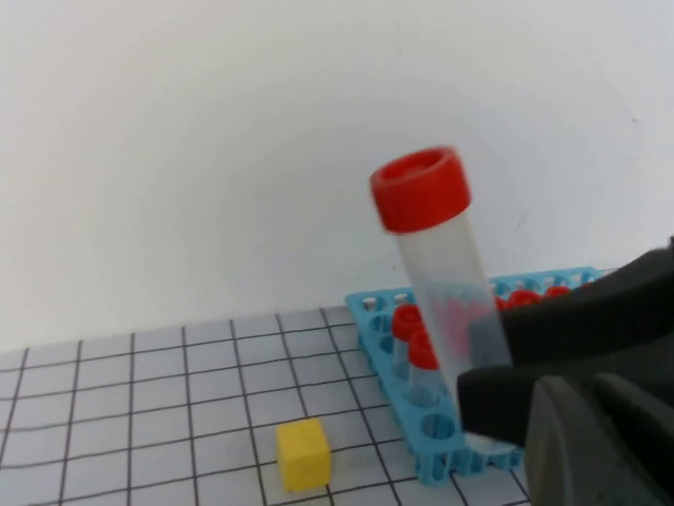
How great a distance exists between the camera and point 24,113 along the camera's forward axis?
53.2cm

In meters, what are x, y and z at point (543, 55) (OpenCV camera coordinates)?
(0.194, -0.195, 0.615)

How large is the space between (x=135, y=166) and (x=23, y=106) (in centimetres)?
9.8

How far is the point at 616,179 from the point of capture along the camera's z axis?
2.337 feet

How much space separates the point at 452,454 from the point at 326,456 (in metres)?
0.098

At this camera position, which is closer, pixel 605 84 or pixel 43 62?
pixel 43 62

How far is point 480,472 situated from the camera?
0.521 m

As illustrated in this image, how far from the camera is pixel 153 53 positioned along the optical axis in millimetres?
532

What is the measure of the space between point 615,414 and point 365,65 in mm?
520

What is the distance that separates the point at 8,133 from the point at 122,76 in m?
0.106

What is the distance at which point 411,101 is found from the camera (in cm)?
60.8

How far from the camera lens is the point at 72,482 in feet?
1.644

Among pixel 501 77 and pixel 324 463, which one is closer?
pixel 324 463

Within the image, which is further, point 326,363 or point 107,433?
point 326,363

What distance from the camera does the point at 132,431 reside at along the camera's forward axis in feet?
1.801

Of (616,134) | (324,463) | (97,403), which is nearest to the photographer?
(324,463)

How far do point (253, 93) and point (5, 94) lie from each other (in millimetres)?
199

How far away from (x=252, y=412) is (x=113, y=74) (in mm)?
312

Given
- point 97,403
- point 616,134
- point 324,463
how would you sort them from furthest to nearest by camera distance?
point 616,134 → point 97,403 → point 324,463

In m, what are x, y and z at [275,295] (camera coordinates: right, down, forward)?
(-0.069, 0.039, 0.691)

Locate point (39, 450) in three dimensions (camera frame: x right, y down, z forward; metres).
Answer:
(-0.245, 0.156, 0.527)

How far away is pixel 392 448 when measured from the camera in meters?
0.542

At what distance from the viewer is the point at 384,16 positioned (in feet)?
1.838
